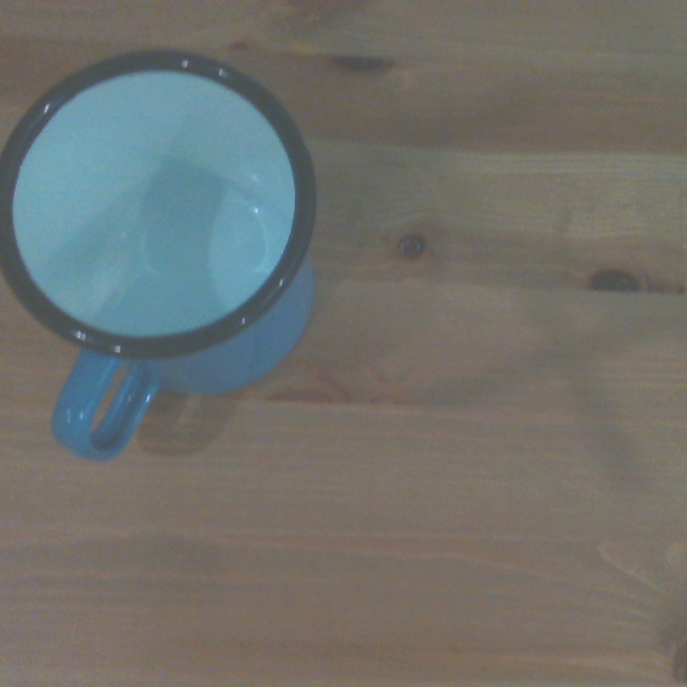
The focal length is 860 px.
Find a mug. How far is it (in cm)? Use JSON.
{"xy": [153, 189], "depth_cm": 32.0}
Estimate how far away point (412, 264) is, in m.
0.33
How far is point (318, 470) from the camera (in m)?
0.31
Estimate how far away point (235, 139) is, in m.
0.29
